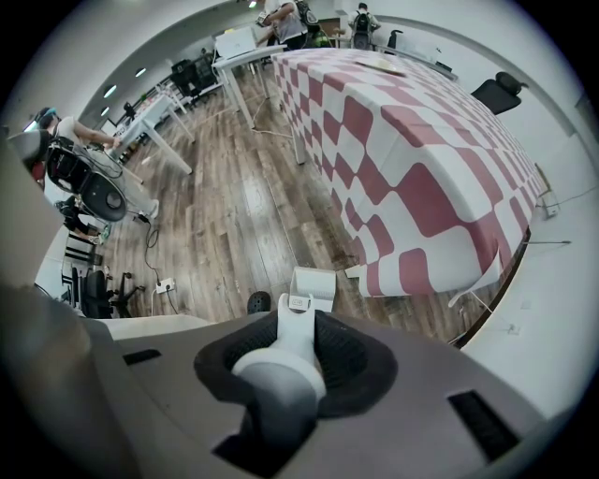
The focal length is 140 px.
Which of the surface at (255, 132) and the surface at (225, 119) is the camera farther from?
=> The surface at (225, 119) is farther.
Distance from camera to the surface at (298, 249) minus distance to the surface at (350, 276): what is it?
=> I'd say 0.137 meters.
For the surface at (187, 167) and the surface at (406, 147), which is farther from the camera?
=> It's the surface at (187, 167).
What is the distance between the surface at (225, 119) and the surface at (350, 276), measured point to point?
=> That's roughly 2.392 meters.
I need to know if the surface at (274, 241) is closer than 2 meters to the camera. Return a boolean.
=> true
